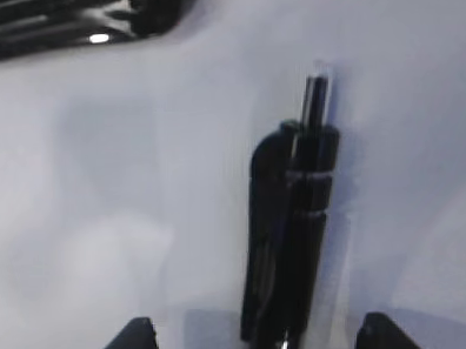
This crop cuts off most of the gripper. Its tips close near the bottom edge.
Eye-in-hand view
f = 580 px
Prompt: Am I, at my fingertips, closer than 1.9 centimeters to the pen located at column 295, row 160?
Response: no

